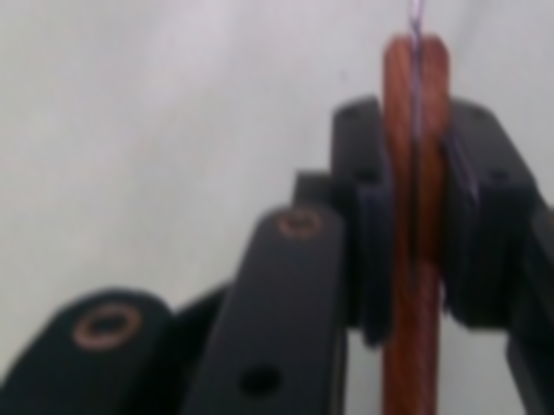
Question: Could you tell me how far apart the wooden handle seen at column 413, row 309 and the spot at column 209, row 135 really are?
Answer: 91 mm

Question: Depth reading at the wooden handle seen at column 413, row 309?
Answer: 98 mm

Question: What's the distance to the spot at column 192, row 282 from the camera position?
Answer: 161 mm

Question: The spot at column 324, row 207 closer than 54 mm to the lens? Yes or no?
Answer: No

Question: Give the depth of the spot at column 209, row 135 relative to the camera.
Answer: 166 mm

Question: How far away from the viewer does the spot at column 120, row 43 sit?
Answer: 171 mm

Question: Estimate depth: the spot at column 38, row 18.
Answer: 172 mm

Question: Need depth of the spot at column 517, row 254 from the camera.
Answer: 83 mm

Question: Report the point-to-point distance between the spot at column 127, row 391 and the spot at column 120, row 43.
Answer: 134 mm

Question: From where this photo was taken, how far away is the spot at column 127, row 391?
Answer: 60 mm

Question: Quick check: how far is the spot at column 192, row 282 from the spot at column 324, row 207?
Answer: 84 mm

